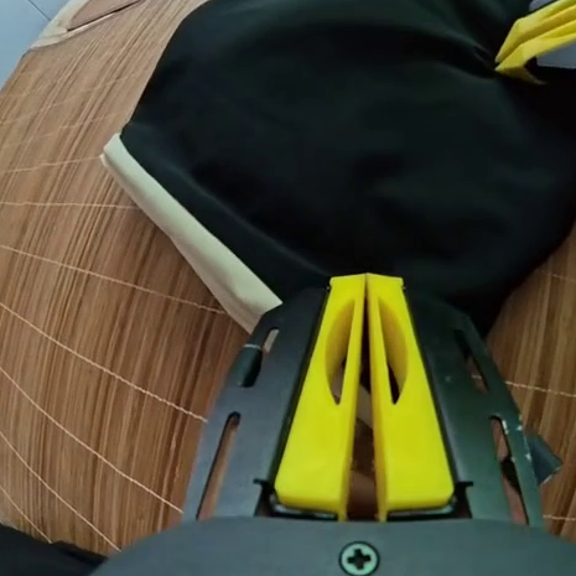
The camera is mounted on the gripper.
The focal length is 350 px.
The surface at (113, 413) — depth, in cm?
26 centimetres
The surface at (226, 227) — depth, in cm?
20 centimetres
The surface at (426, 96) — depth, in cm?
17 centimetres
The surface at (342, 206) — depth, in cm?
18 centimetres
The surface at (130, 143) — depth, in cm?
25 centimetres
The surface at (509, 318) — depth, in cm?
17 centimetres
